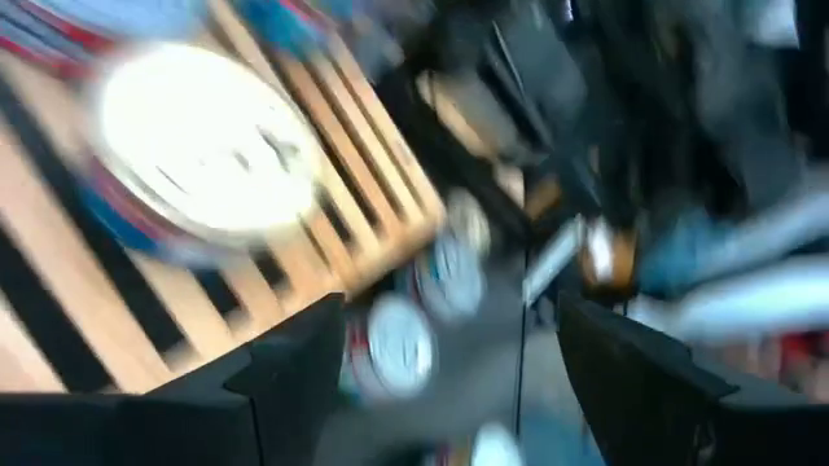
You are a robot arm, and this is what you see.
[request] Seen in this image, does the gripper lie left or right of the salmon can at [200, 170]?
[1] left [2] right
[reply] [2]
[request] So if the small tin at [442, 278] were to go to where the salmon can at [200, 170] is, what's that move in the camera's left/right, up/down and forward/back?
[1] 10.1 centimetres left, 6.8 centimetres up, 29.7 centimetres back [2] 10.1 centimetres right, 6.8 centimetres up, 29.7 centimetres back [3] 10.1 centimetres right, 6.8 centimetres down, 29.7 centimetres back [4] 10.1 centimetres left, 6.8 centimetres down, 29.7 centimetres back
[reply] [1]
